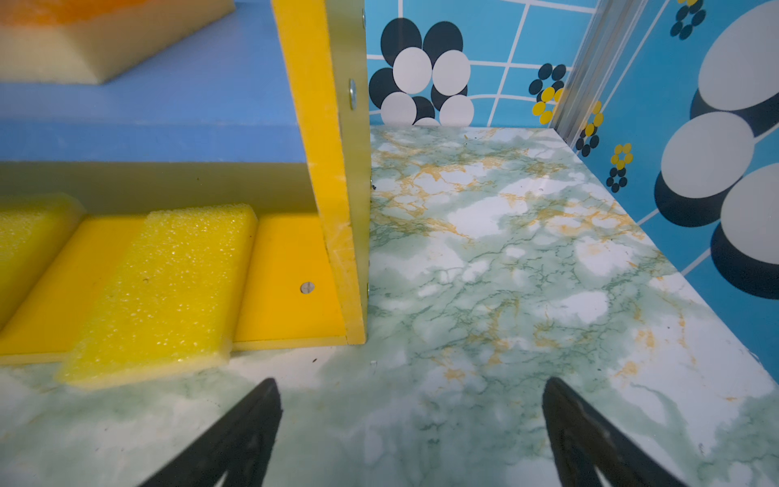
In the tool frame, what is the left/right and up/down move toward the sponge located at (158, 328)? 137 millimetres to the left / 21 millimetres down.
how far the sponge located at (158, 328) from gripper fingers 147 millimetres.
